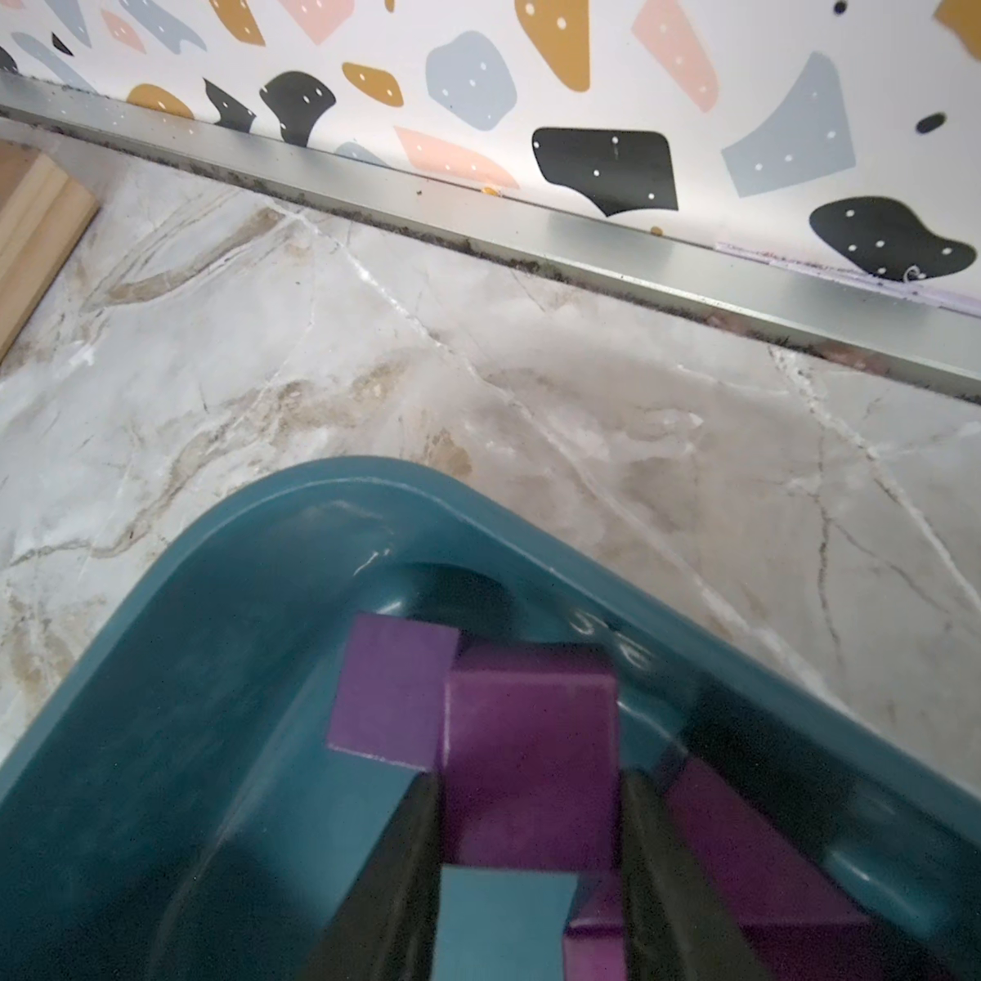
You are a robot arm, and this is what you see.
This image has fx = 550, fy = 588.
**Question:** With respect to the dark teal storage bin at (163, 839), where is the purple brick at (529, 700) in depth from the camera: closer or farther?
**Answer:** closer

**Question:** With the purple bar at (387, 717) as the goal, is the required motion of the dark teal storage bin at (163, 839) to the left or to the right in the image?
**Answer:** right

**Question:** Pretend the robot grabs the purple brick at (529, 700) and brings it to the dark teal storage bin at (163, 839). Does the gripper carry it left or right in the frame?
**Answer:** left

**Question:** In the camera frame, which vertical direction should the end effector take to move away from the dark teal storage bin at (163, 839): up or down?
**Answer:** up

